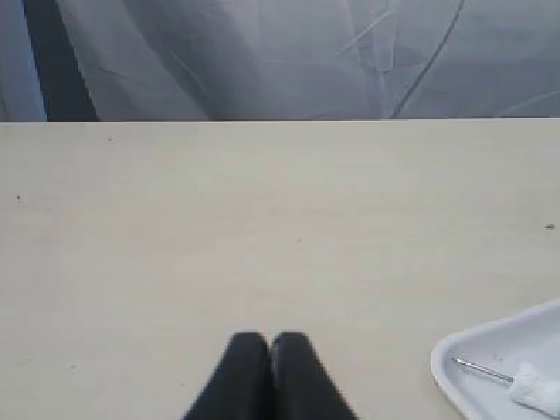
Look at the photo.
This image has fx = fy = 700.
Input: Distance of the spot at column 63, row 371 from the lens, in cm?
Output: 39.0 centimeters
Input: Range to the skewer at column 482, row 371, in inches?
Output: 15.1 inches
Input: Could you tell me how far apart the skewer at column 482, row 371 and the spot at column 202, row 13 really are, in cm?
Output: 50.8 centimeters
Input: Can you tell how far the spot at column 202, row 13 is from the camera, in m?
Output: 0.747 meters
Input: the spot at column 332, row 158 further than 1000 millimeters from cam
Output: no
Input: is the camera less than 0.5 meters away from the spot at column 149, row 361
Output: yes
